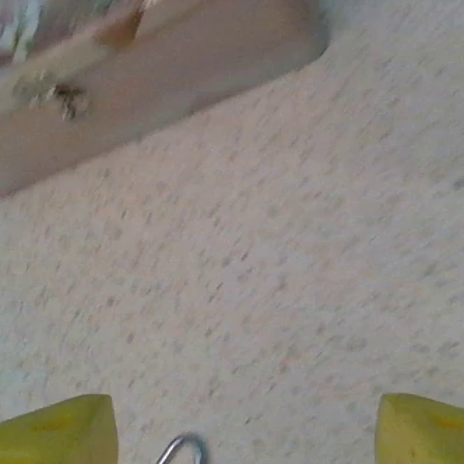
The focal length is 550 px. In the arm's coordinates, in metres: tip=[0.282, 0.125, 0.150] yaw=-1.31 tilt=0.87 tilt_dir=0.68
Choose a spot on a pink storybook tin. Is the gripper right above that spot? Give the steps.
Pink storybook tin: pixel (56, 17)
Where the gripper would land: (402, 405)
Offset right in the picture ≈ -0.113 m
Offset up in the picture ≈ 0.158 m
Picture right, in the arm's axes = (cos(yaw), sin(yaw)) = (cos(-1.31), sin(-1.31)) = (0.258, -0.966)
Picture up, in the arm's axes = (-sin(yaw), cos(yaw)) = (0.966, 0.258)
Move = offset right * picture right + offset up * picture up = -0.113 * (0.258, -0.966) + 0.158 * (0.966, 0.258) = (0.123, 0.150) m
Target = tip + move = (0.282, 0.125) + (0.123, 0.150) = (0.405, 0.275) m
Length of the move = sqrt(0.123^2 + 0.150^2) = 0.194 m
Lined up (within 0.02 m)? 0.194 >= 0.02, so no
